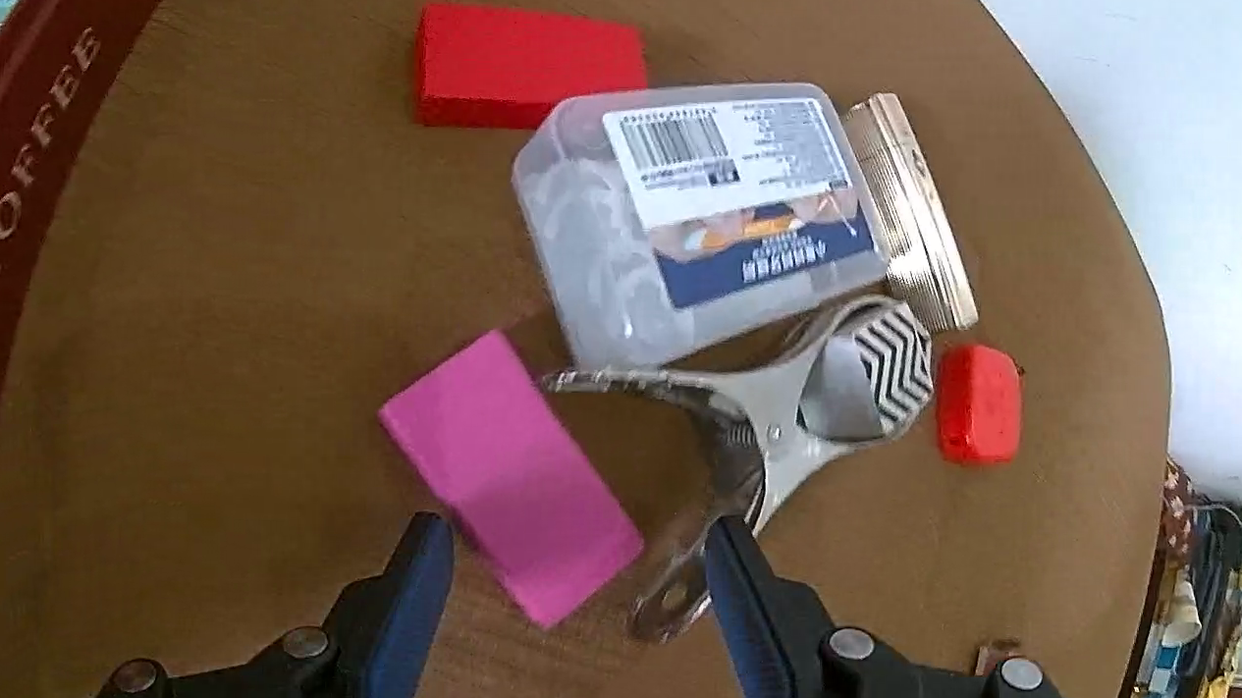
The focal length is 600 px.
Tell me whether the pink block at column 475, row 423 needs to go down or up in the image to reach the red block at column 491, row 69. up
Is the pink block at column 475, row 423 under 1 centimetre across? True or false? false
